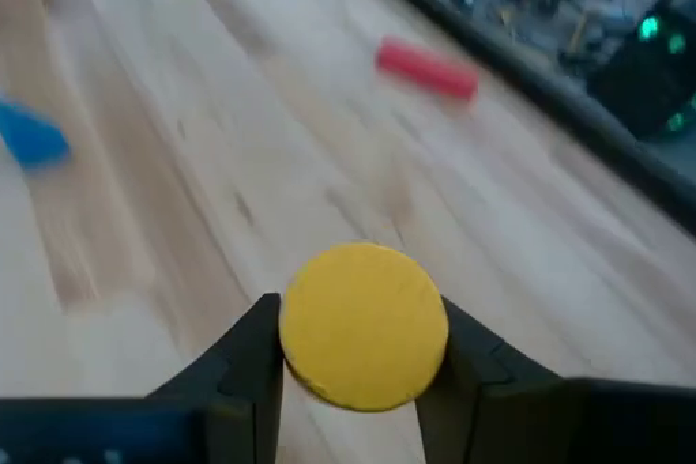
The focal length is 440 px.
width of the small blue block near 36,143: 2.4 cm
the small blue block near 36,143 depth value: 24.2 cm
